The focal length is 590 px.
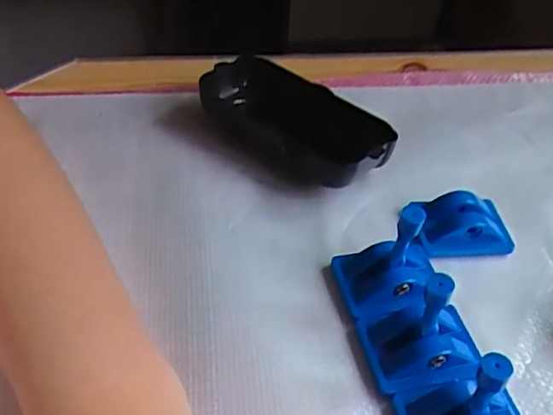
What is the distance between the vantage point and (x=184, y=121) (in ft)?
1.138

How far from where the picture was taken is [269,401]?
21.6 cm

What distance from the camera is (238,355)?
23.0 centimetres

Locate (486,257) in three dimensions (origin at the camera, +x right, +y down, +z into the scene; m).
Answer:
(0.100, 0.024, 0.279)

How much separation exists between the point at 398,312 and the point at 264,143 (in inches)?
5.13

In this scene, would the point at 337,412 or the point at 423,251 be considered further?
the point at 423,251

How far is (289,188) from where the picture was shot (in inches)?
12.21

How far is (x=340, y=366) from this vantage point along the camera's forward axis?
0.763 ft

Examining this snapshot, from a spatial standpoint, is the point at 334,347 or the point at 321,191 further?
the point at 321,191

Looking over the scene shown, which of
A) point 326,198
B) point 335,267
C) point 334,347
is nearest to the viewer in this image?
point 334,347

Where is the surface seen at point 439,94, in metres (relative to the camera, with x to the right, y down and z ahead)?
(0.108, -0.075, 0.389)

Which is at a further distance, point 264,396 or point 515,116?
point 515,116

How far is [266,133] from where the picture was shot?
326mm

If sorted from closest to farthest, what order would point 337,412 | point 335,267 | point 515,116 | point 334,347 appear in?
point 337,412 → point 334,347 → point 335,267 → point 515,116

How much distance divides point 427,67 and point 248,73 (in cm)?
14.9

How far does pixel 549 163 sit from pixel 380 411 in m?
0.200

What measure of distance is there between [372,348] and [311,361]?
2.5 centimetres

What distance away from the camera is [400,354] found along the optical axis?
227 millimetres

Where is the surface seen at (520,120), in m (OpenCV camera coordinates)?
(0.156, -0.055, 0.375)

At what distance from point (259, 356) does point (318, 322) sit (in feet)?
0.104

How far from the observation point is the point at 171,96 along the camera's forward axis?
0.370 meters

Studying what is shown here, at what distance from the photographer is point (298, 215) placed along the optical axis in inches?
11.58

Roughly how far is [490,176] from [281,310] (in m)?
0.153
